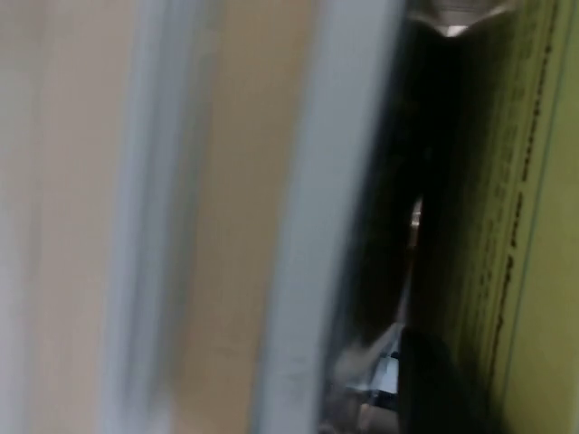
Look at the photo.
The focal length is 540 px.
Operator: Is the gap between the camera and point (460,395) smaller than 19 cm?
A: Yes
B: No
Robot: A: Yes
